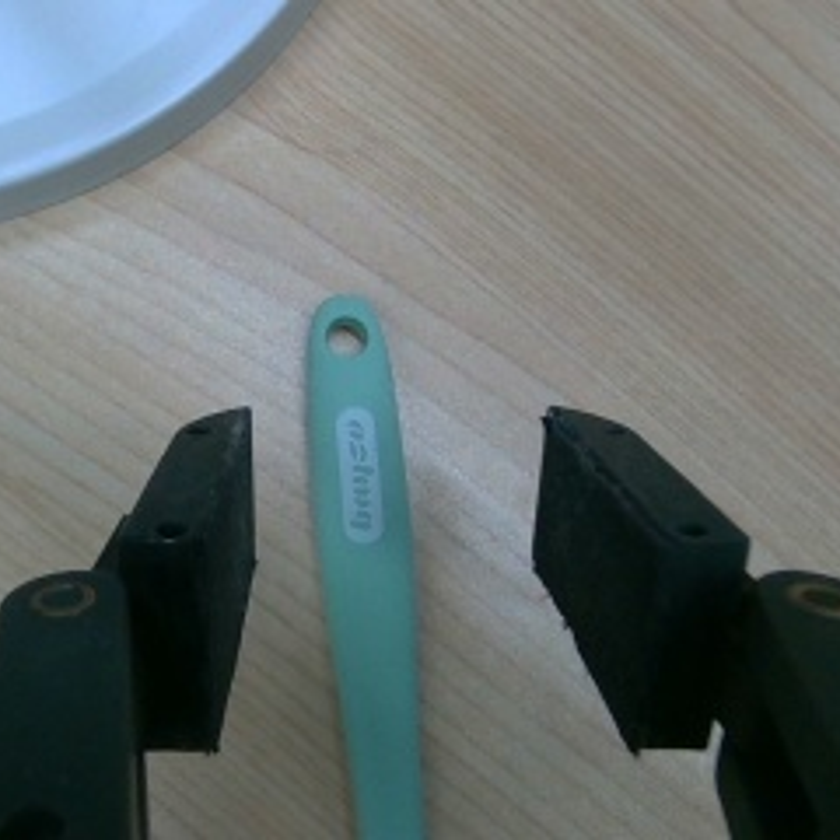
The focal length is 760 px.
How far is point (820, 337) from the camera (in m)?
0.15
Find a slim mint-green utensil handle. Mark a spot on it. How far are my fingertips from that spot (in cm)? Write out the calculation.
Where the fingertips would meet: pixel (394, 463), depth ≈ 11.2 cm
Slim mint-green utensil handle: pixel (358, 484), depth ≈ 13.7 cm
Ahead = object depth − fingertip depth = 13.7 − 11.2 = 2.5 cm
Right of the fingertips ≈ -0.5 cm
Down from the fingertips ≈ 0.5 cm
Straight-line distance = √(ahead² + right² + down²) = √(2.5² + (-0.5)² + 0.5²) = 2.6 cm
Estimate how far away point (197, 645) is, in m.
0.07
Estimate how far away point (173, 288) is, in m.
0.15
